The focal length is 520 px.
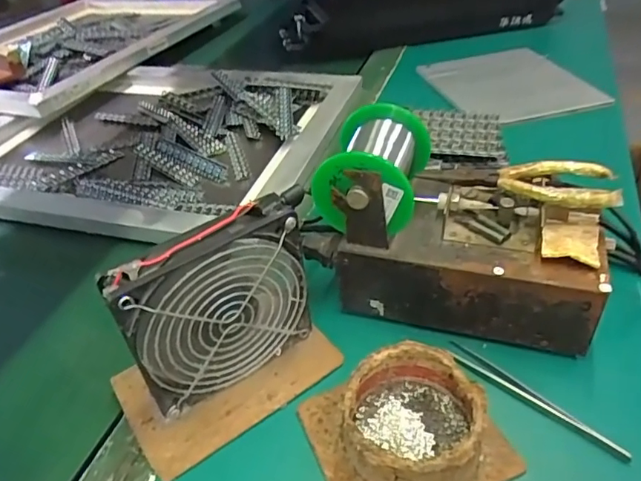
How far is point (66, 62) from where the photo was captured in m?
0.856

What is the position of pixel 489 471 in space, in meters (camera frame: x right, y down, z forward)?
(0.100, 0.137, 0.310)

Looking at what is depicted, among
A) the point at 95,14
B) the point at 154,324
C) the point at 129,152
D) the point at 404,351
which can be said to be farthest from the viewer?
the point at 95,14

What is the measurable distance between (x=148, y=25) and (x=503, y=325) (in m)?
1.020

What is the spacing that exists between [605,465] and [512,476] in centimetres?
5.7

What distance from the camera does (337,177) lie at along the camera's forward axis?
34.5 cm

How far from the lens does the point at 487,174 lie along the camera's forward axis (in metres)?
0.373

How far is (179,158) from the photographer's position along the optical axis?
0.605m

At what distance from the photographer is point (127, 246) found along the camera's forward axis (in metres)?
0.514

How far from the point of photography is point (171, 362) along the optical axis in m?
0.320

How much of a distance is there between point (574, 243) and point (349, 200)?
6.06 inches

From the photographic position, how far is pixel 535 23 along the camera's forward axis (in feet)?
2.900

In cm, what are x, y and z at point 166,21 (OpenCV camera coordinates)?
(-31.7, -45.0, 107.9)

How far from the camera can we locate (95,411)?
1.206 ft

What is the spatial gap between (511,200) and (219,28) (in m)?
0.920

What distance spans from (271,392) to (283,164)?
26.8 centimetres

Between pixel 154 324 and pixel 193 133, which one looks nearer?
pixel 154 324

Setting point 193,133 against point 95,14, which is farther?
point 95,14

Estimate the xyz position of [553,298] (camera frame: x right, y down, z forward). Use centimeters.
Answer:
(15.1, 3.7, 34.0)

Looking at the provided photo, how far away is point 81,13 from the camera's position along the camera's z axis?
3.674 feet

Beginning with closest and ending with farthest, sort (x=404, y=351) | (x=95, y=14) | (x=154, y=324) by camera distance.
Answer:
(x=154, y=324)
(x=404, y=351)
(x=95, y=14)

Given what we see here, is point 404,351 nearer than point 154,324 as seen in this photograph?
No

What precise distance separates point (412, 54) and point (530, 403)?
1.970 ft
